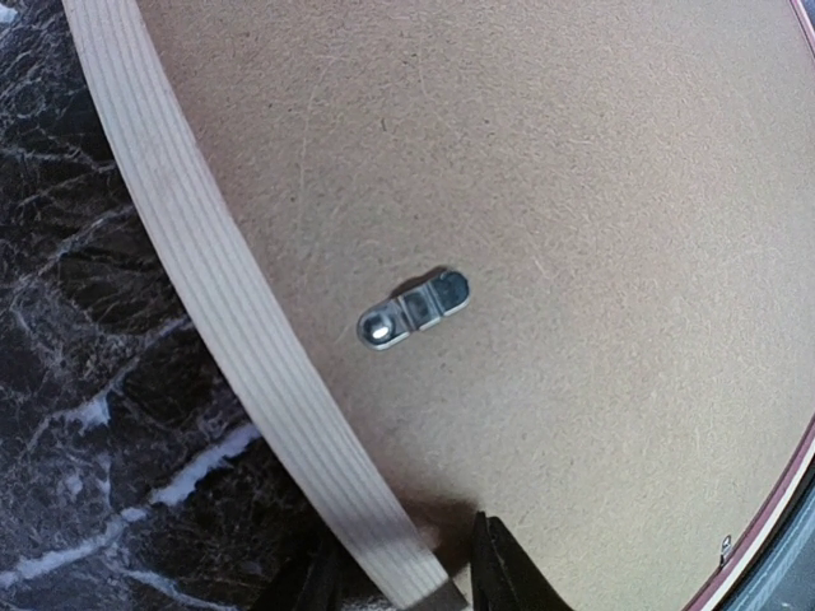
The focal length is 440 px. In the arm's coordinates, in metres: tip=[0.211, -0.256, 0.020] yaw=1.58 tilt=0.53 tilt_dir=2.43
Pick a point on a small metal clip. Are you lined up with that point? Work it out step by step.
Small metal clip: at (417, 308)
Going straight down, the gripper lands at: (406, 538)
Error right in the picture ≈ 0.004 m
Error up in the picture ≈ 0.053 m
Picture right, in the arm's axes = (cos(yaw), sin(yaw)) = (cos(1.58), sin(1.58)) = (-0.009, 1.000)
Picture up, in the arm's axes = (-sin(yaw), cos(yaw)) = (-1.000, -0.009)
Move = error right × picture right + error up × picture up = 0.004 × (-0.009, 1.000) + 0.053 × (-1.000, -0.009) = (-0.053, 0.004) m
New position = tip + move = (0.211, -0.256) + (-0.053, 0.004) = (0.158, -0.252) m
Length of the move = √((-0.053)² + 0.004²) = 0.053 m
Lined up (within 0.02 m)? 0.053 ≥ 0.02, so no
